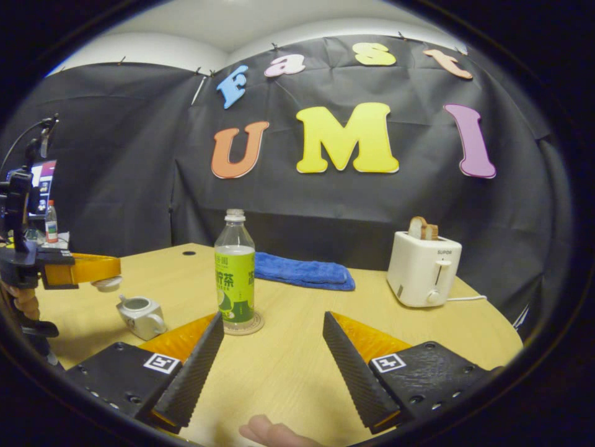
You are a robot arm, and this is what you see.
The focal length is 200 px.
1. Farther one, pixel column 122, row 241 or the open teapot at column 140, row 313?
pixel column 122, row 241
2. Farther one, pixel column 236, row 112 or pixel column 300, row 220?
pixel column 236, row 112
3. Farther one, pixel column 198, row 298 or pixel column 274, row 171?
pixel column 274, row 171
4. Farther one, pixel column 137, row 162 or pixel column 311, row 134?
pixel column 137, row 162
